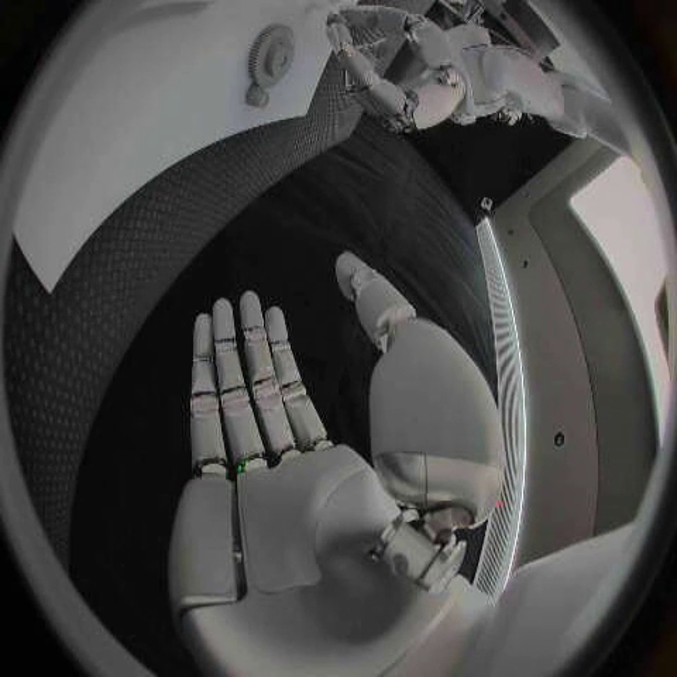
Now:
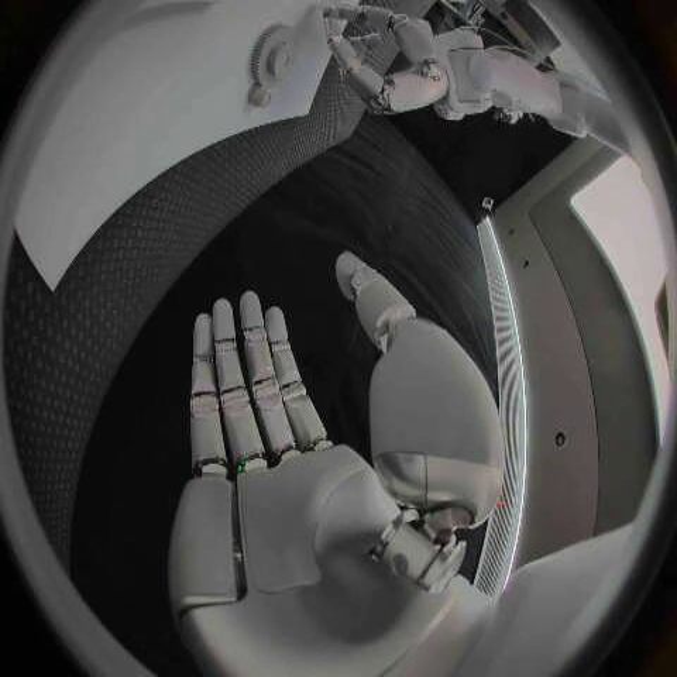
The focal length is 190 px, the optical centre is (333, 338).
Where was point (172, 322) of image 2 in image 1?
[170, 323]
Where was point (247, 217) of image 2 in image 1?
[245, 218]
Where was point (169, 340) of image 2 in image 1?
[167, 341]
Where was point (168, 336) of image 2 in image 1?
[166, 337]
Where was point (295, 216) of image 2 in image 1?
[294, 217]
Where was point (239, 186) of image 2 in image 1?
[237, 187]
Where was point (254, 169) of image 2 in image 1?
[252, 170]
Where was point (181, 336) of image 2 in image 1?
[179, 337]
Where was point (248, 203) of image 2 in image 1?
[247, 204]
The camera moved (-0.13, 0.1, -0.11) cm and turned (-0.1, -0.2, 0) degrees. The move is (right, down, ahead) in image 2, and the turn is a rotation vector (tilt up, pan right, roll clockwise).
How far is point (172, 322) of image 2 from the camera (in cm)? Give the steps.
Match in image 1: (170, 323)
Lens distortion: too large to triangulate
Depth: about 18.9 cm
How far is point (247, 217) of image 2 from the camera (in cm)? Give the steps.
Match in image 1: (245, 218)
Lens distortion: too large to triangulate
Depth: about 28.3 cm
